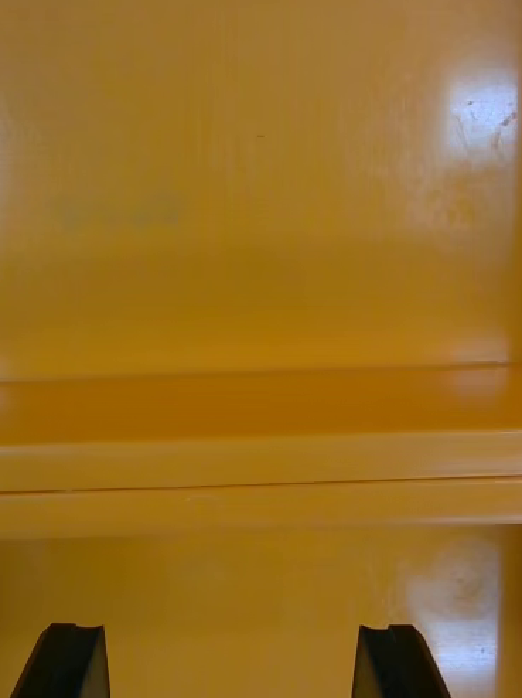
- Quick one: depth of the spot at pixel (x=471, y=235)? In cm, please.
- Approximately 21.7 cm.
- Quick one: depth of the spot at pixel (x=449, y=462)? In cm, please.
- Approximately 16.7 cm.
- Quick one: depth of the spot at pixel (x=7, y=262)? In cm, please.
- Approximately 21.4 cm.
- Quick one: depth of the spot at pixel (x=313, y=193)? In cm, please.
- Approximately 21.2 cm.
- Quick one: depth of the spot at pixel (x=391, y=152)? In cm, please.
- Approximately 21.0 cm.
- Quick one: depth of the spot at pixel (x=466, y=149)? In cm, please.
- Approximately 21.1 cm.
